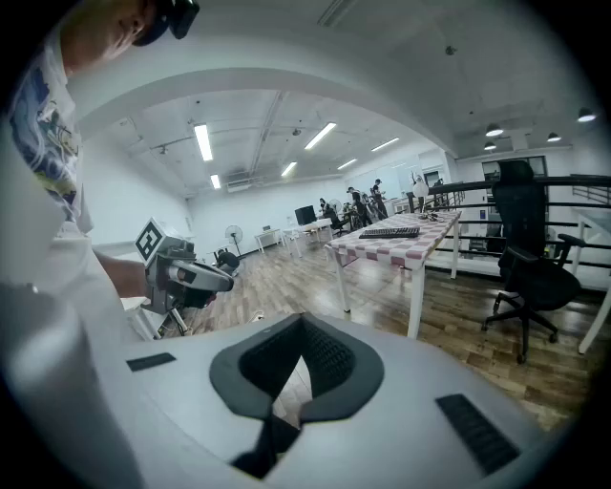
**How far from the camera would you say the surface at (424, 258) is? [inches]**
22.6 inches

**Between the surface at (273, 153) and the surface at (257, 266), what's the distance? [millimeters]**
4188 millimeters

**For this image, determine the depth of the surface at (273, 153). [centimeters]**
493.1 centimeters

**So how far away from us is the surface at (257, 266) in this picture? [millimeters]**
4011 millimeters

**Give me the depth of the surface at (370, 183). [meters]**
6.751 meters

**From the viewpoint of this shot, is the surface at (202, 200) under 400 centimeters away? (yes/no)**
No

